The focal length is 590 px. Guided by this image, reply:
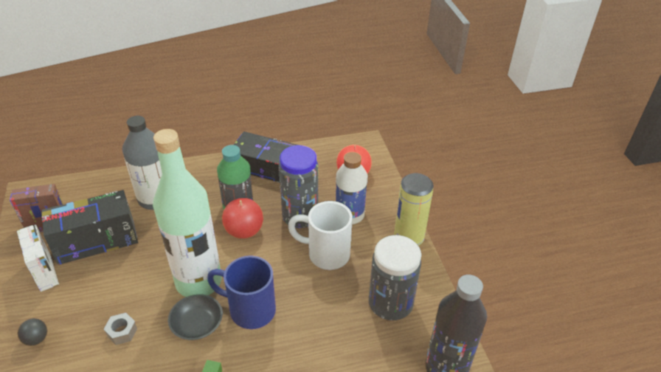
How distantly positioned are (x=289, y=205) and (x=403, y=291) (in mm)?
263

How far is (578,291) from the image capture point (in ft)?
6.64

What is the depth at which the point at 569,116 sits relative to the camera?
2746mm

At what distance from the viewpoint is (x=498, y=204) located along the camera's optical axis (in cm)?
232.4

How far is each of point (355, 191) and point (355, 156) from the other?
0.201ft

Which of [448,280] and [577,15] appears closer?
[448,280]

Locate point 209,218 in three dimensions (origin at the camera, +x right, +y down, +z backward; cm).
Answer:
(-17.8, 4.8, -86.9)

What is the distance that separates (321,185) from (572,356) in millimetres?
1168

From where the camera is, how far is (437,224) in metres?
2.24

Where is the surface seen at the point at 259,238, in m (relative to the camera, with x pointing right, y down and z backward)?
(-0.125, 0.091, -1.043)

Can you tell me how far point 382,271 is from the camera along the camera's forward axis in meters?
0.85

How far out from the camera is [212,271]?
895 millimetres

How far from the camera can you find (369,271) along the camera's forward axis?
39.04 inches

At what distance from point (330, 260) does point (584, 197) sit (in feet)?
5.62

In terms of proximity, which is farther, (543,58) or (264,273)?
(543,58)

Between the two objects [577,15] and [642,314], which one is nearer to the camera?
[642,314]

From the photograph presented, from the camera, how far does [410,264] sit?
0.84 meters
